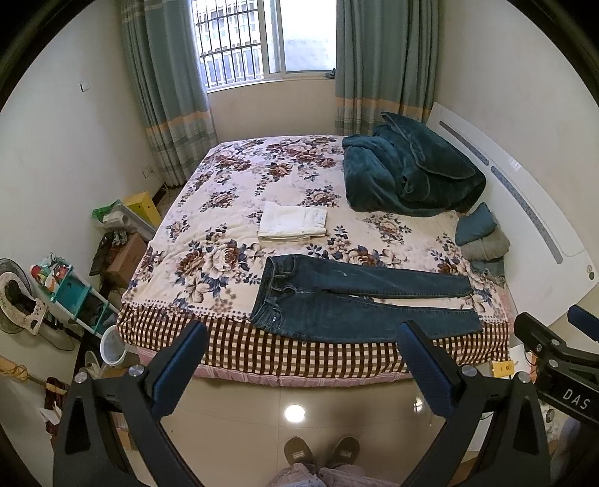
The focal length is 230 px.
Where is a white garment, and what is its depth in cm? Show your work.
Position in the image: (281, 222)
Endpoints: (261, 219), (325, 227)
Span in pixels = sqrt((325 - 261)^2 + (227 - 219)^2) = 64 px
Real span ≈ 28.2 cm
Distance from the camera = focal length * real span / span in pixels = 230 * 28.2 / 64 = 101.3 cm
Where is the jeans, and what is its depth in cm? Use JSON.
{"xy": [309, 298], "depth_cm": 68.9}
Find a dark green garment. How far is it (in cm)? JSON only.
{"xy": [406, 169], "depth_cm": 88.6}
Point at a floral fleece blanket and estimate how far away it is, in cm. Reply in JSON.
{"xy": [200, 268], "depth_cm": 86.0}
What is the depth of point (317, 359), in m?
0.62
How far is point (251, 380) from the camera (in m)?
0.68
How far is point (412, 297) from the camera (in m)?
0.67
